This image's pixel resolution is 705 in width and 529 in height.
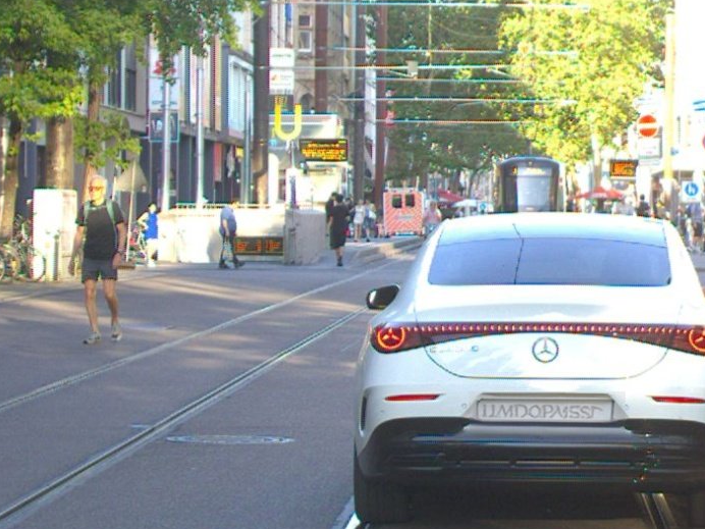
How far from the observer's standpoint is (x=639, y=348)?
15.1 m

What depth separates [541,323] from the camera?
15168 millimetres

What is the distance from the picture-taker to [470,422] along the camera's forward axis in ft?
49.5

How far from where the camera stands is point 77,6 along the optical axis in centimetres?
5972

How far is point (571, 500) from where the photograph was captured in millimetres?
15512

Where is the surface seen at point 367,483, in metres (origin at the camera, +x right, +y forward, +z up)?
(0.08, 18.89, -1.18)

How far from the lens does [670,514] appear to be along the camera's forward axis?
17.2 m

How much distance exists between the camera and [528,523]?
54.2 feet

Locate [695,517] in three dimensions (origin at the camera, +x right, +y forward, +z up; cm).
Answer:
(171, 1732, -125)

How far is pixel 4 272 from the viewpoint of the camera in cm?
5174

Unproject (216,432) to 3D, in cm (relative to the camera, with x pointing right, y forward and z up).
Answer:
(-89, 2303, -110)

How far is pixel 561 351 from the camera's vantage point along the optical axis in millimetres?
15095
